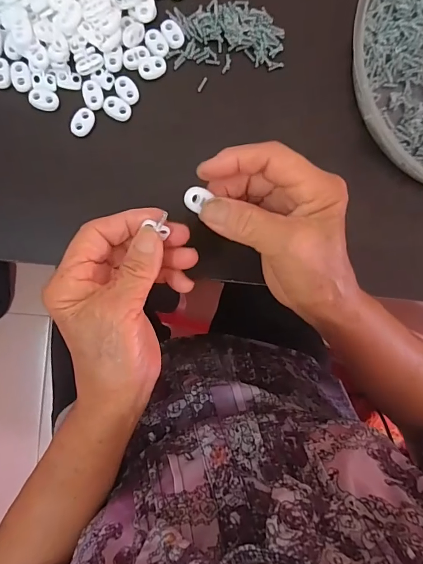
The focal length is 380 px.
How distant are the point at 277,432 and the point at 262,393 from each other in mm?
50

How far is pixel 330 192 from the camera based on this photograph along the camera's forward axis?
233 mm

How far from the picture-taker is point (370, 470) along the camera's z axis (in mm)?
261

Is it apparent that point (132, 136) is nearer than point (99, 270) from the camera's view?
No

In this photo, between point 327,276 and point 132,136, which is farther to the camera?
point 132,136

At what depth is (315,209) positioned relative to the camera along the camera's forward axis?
0.760 ft

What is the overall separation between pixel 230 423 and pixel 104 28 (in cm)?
32.0

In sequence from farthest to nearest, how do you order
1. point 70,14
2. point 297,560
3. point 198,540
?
point 70,14 → point 198,540 → point 297,560

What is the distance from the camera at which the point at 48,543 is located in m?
0.269

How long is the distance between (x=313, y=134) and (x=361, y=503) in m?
0.282

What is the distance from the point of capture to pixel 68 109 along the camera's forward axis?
30.4 cm

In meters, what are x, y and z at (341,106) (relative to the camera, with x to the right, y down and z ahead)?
(0.108, -0.146, 0.335)

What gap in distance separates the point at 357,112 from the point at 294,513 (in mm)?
306

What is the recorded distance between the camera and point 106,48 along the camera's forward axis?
0.306 meters

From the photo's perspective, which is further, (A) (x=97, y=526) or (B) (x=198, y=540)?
(A) (x=97, y=526)

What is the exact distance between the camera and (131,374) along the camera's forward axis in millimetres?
217

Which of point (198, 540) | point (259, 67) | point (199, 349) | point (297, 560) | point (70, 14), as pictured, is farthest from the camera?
point (199, 349)

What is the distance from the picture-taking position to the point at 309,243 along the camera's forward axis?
225 mm

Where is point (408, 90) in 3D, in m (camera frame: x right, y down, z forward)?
(0.166, -0.161, 0.342)

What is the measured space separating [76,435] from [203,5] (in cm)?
34.3

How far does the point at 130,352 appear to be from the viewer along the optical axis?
0.216m

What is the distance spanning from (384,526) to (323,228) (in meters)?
0.176

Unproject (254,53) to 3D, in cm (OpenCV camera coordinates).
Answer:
(3.4, -18.7, 32.6)
